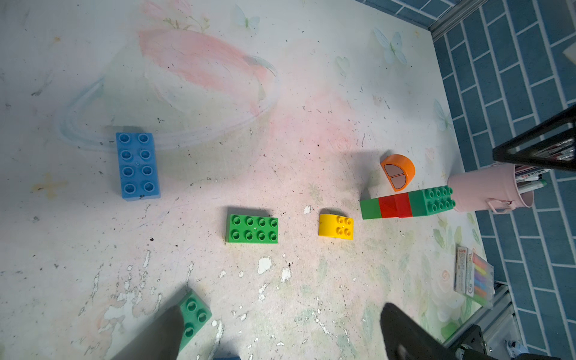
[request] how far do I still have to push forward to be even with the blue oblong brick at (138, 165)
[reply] 133 millimetres.
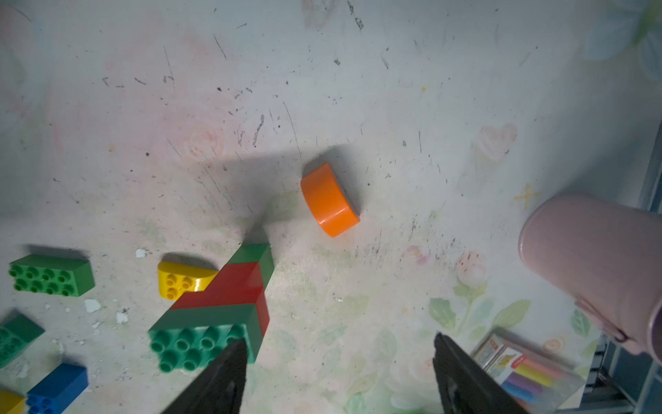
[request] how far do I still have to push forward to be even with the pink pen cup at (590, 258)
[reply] 101 millimetres.
